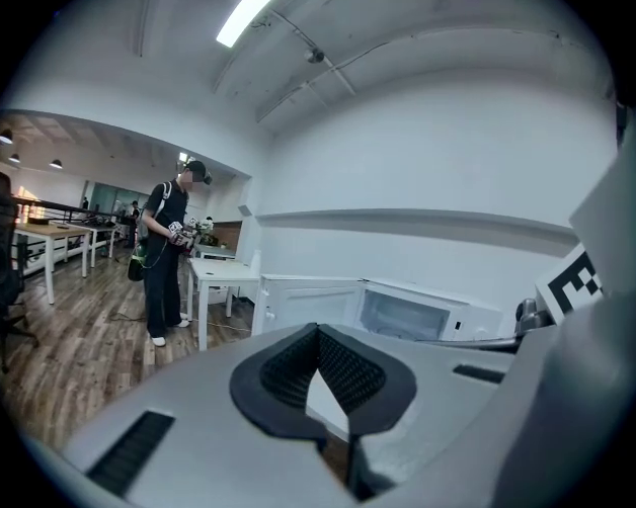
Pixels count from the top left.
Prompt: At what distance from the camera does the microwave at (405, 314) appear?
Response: 0.64 meters

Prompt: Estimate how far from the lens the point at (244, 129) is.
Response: 2.03 meters

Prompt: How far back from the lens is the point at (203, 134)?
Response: 1.59 meters

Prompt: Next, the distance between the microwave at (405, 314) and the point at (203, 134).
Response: 3.10 meters

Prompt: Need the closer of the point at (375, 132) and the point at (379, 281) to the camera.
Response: the point at (379, 281)

